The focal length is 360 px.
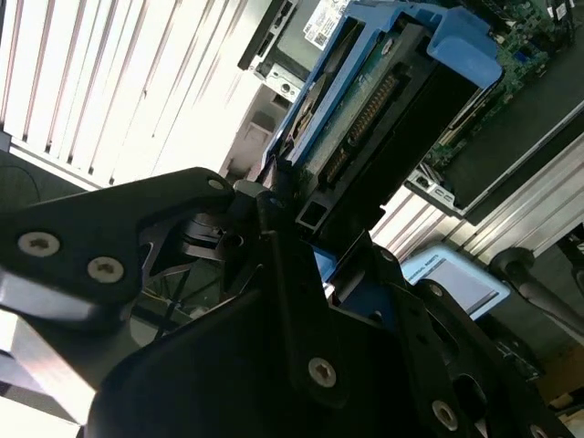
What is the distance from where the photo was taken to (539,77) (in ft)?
1.643

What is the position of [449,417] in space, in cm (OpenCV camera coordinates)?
(3.1, 3.9, 7.0)

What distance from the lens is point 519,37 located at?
1.611 ft

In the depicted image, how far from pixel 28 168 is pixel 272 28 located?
164.3cm

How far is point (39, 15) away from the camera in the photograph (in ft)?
1.735

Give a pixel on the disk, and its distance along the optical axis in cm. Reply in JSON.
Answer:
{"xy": [365, 101], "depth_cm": 11.3}

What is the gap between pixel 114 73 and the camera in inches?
22.44

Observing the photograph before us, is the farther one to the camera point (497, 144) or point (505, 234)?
point (505, 234)

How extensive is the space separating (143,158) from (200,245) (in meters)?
0.599

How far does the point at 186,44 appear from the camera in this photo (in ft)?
1.774

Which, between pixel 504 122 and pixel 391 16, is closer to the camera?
pixel 391 16

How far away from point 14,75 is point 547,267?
2.184 metres

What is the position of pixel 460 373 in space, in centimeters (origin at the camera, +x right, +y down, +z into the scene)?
(4.5, 4.2, 9.5)

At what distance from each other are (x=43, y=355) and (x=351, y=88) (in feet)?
0.390

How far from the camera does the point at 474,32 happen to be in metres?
0.096

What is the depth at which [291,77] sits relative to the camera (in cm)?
39.3

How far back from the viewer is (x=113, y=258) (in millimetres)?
72

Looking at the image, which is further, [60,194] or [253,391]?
[60,194]
